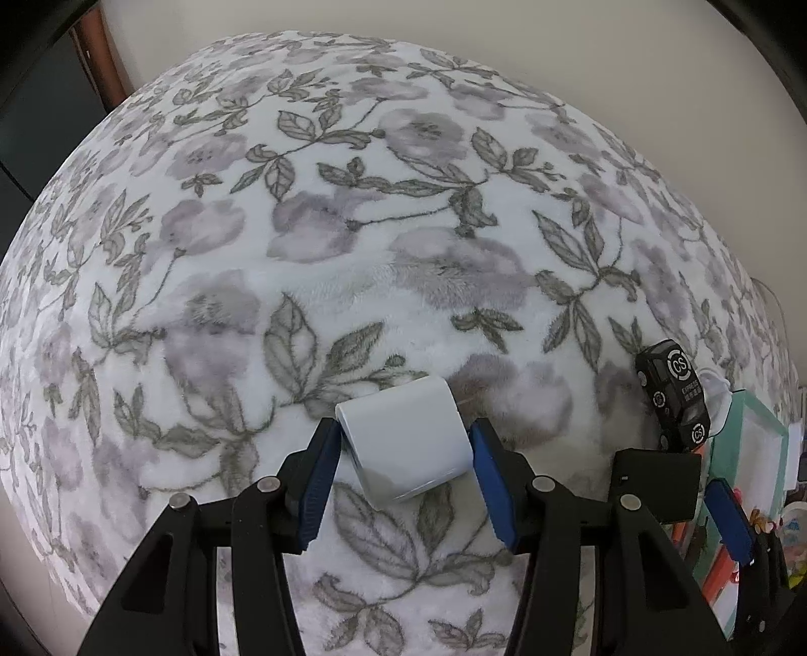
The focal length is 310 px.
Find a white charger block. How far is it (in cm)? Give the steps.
Position in the image: (404, 439)
Edge pixels: (352, 460), (460, 417)
Span in pixels = √((460 − 352)² + (460 − 417)²) = 116 px
Real span ≈ 4.2 cm
Distance from the camera = focal length × real span / span in pixels = 310 × 4.2 / 116 = 11.2 cm
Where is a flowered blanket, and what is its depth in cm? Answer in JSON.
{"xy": [353, 227], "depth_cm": 15.8}
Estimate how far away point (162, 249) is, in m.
0.145
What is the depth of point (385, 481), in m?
0.101
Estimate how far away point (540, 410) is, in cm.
14.0
